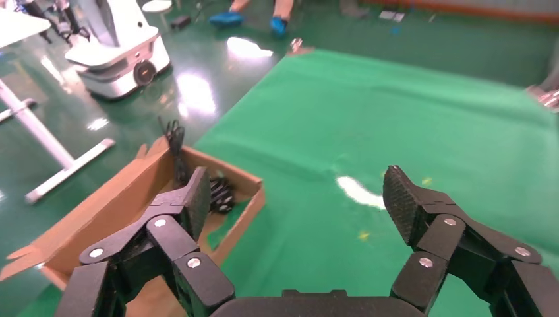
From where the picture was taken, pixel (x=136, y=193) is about 46 centimeters away.
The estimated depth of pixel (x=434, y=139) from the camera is 51 centimeters.
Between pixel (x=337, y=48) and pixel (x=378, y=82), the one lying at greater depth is pixel (x=337, y=48).
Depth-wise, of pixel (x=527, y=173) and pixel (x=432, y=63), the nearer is pixel (x=527, y=173).
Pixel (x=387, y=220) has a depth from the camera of 42 centimeters.
